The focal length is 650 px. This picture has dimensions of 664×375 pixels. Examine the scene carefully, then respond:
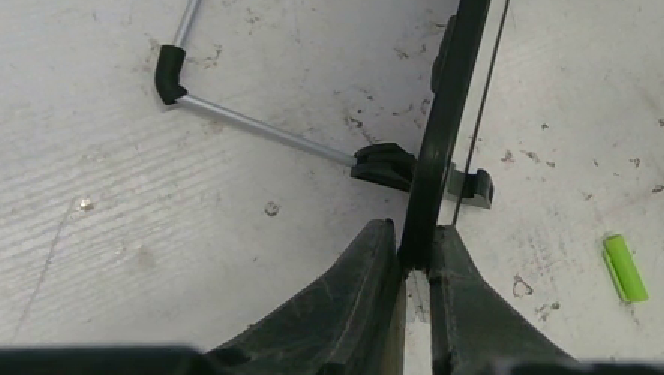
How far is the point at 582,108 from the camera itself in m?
0.38

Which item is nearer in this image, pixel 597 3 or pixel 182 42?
pixel 182 42

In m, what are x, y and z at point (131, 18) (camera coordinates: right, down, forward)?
(-0.088, -0.076, 0.306)

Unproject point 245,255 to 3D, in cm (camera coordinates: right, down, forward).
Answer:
(-3.8, 3.1, 30.6)

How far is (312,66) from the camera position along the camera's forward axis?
0.33 m

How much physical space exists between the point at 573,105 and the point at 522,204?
73 mm

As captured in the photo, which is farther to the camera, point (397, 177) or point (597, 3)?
point (597, 3)

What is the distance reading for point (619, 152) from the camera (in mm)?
380

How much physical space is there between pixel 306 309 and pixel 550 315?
0.29 metres

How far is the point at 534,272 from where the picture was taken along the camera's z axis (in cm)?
35.1

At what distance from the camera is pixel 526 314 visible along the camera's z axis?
34.6cm

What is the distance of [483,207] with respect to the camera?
0.35 m

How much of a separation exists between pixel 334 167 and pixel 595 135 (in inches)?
6.61

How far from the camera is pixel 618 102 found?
0.39 meters

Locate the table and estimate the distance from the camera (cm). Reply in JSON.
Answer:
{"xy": [30, 168], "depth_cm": 28.7}

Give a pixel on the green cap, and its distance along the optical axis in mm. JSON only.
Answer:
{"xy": [622, 269], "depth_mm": 362}

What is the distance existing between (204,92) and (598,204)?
232 mm

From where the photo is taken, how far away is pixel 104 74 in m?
0.30
